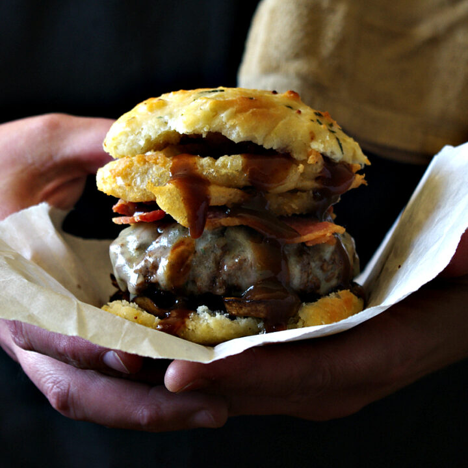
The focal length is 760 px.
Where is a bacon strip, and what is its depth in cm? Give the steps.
Location: (297, 223)
Endpoints: (207, 217), (342, 233)
Size in pixels = √((342 − 207)² + (233 − 217)²) = 136 px
Actual size ≈ 5.3 cm
Distance = focal length × actual size / size in pixels = 760 × 5.3 / 136 = 29.6 cm
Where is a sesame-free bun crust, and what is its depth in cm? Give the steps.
Location: (233, 124)
Endpoints: (117, 120), (359, 147)
Size in pixels = √((359 − 117)² + (147 − 120)²) = 244 px
Actual size ≈ 9.2 cm
Distance = focal length × actual size / size in pixels = 760 × 9.2 / 244 = 28.7 cm
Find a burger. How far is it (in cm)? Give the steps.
Location: (231, 214)
Endpoints: (124, 114), (338, 319)
Size in pixels = √((338 − 124)² + (319 − 114)²) = 296 px
Actual size ≈ 11.4 cm
Distance = focal length × actual size / size in pixels = 760 × 11.4 / 296 = 29.3 cm
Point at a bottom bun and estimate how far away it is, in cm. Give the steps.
Location: (240, 326)
Endpoints: (104, 309), (361, 309)
Size in pixels = 361 − 104 = 257 px
Actual size ≈ 9.7 cm
Distance = focal length × actual size / size in pixels = 760 × 9.7 / 257 = 28.7 cm
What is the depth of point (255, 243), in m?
0.292
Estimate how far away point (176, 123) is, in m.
0.285
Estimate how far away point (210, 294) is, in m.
0.299
